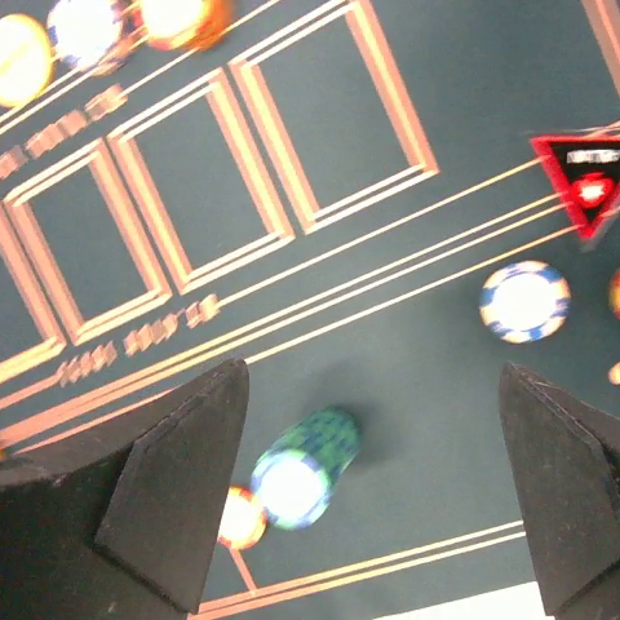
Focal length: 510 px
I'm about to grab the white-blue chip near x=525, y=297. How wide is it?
4.4 centimeters
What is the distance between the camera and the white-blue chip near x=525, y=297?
25.5 centimeters
